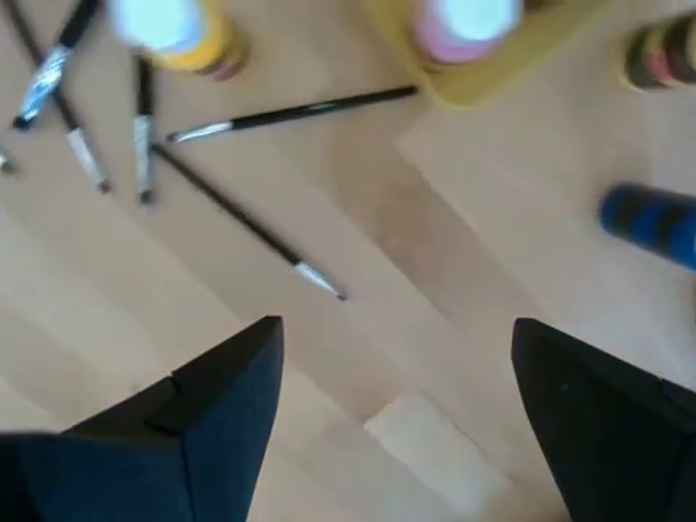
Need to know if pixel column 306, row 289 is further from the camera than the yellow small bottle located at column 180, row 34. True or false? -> true
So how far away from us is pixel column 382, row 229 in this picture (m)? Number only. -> 0.280
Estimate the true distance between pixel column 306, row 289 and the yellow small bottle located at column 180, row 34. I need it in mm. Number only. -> 164
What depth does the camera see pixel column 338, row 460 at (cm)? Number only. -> 32.6
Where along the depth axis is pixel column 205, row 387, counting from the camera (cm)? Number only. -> 7.2
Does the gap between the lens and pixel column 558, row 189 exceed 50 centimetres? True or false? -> false
